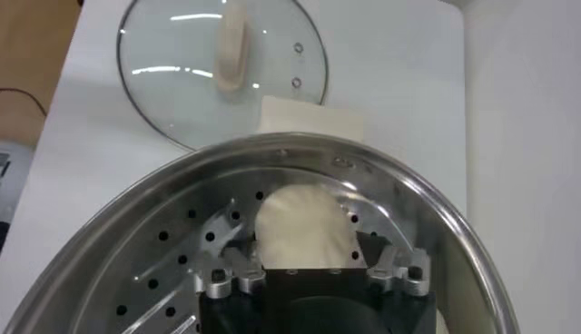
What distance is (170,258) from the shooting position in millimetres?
226

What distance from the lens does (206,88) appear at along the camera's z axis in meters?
0.402

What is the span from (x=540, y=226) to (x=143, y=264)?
0.454 m

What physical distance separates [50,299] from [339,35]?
47.2 centimetres

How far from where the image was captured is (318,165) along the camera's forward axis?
9.71 inches

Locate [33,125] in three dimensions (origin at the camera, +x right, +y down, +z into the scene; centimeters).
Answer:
(-86.0, -15.5, 98.0)

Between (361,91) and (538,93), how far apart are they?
0.239m

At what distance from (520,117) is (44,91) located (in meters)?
1.332

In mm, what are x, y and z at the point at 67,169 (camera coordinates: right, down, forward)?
(-262, -4, 345)

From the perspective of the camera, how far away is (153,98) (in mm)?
383

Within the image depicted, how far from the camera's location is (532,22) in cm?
43.5

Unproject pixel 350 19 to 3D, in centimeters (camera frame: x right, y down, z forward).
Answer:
(9.5, -24.9, 48.4)

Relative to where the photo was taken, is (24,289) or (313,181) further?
(24,289)

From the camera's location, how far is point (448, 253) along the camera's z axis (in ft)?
0.805

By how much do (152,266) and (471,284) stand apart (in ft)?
0.767

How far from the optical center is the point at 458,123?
1.635 feet

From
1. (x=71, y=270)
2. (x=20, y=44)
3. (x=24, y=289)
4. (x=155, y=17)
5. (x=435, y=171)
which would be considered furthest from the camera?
(x=20, y=44)

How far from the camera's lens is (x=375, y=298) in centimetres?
14.6

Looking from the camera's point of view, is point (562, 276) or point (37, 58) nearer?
point (562, 276)

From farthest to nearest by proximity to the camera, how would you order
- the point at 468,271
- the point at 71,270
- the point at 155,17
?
the point at 155,17
the point at 468,271
the point at 71,270

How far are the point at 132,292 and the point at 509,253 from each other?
460 mm

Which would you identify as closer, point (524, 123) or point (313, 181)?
point (313, 181)

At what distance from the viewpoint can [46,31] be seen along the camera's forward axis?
1.056 m
